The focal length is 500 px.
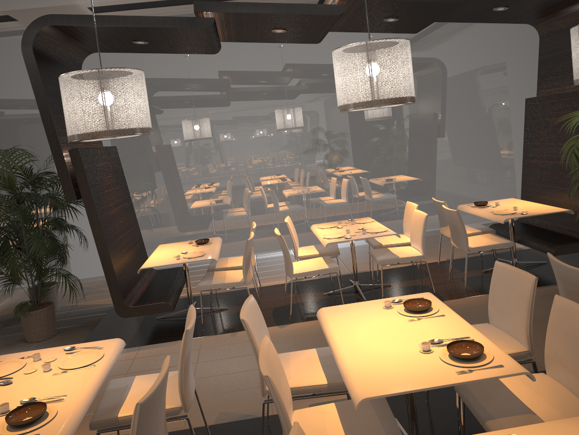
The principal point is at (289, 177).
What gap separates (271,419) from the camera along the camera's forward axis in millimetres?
3308

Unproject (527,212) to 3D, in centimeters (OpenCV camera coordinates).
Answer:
(260, 37, 545)

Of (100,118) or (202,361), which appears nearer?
(100,118)

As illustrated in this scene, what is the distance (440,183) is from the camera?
26.6ft

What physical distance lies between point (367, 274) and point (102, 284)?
13.0ft

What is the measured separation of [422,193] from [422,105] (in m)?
1.41

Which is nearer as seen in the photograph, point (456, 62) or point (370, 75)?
point (370, 75)

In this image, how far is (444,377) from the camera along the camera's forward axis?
85.7 inches

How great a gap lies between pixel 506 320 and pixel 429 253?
3912 millimetres

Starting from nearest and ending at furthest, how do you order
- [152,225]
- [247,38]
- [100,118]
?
[100,118], [247,38], [152,225]

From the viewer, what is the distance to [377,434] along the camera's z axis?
2.25 meters

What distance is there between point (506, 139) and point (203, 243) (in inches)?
209

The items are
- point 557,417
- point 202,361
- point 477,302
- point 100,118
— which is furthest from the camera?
point 477,302

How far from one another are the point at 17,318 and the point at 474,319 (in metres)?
5.37

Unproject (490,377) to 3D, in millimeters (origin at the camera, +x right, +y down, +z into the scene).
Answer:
(858, 849, 2133)

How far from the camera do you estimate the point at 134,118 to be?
3727 mm

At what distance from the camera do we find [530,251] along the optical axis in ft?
21.3

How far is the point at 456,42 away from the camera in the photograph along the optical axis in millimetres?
7960

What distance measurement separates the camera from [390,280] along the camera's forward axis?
5969 millimetres

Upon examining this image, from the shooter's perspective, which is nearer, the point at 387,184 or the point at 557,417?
the point at 557,417

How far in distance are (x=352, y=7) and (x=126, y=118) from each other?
263 centimetres

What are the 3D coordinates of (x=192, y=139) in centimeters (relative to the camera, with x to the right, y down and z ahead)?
(-149, -59, 769)

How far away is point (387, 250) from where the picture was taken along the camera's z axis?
218 inches
